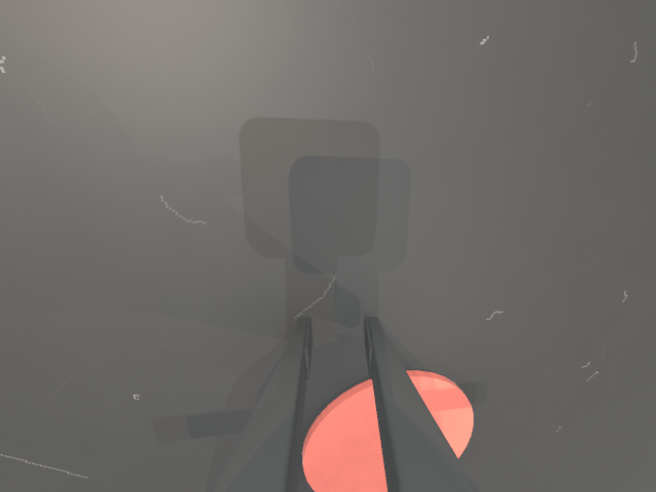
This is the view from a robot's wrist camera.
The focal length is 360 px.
required lateral move for point column 653, row 396 - Right
sideways and up-down TCP shift to the coaster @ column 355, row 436 - Right: 0.4 inches / down: 2.5 inches
point column 425, row 378 side-to-side offset from the jaws - Right: 1.6 inches
point column 504, row 433 horizontal side vs hand - Right
forward fingertip travel left to point column 504, row 433 - 1.2 inches
